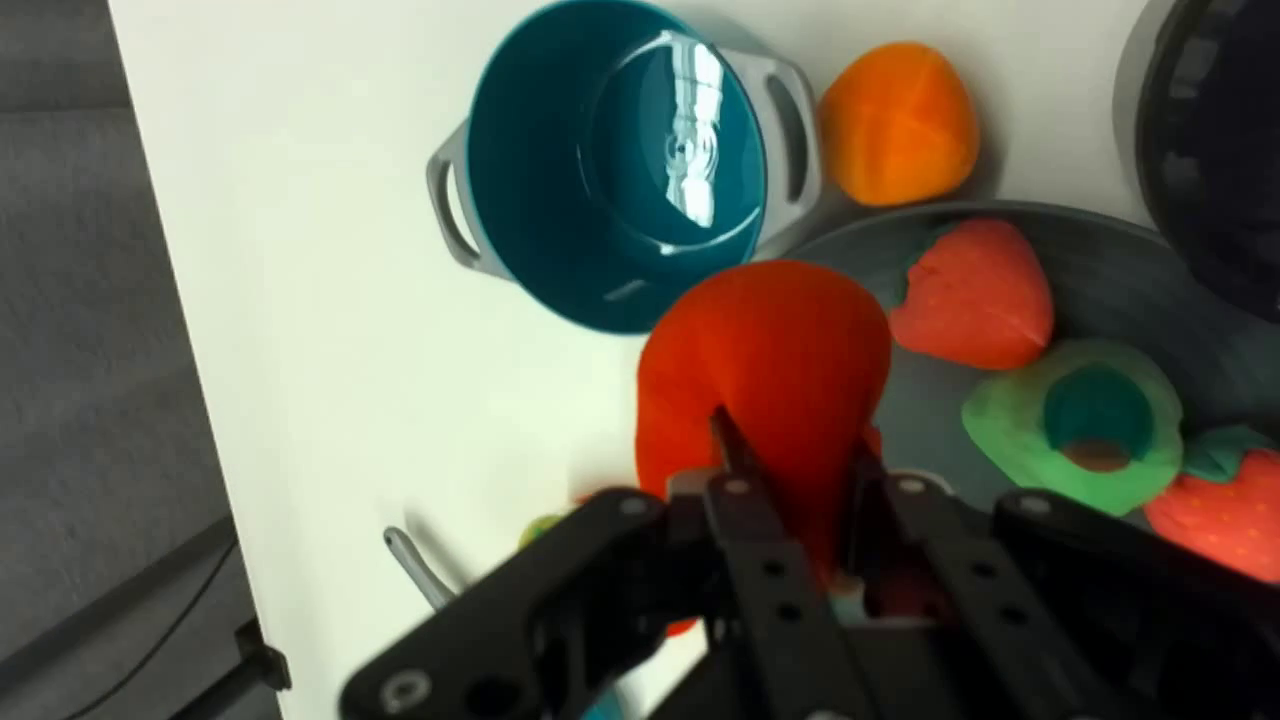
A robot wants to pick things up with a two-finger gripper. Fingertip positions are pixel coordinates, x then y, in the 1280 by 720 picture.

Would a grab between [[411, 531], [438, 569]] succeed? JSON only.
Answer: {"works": false, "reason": "too_narrow"}

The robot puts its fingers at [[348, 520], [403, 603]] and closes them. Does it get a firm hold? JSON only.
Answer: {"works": false, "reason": "misses"}

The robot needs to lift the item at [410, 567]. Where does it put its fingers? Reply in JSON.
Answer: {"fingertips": [[393, 506], [455, 593]]}

